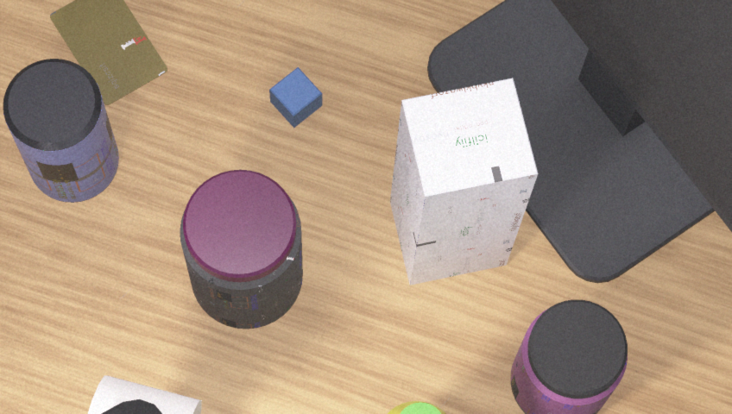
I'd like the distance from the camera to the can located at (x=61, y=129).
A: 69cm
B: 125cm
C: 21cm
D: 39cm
B: 125cm
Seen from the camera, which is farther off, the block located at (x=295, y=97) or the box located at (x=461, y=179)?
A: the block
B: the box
A: the block
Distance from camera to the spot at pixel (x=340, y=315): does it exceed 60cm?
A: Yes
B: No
A: Yes
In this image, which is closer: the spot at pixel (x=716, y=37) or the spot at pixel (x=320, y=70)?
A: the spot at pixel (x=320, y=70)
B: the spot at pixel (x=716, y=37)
B: the spot at pixel (x=716, y=37)
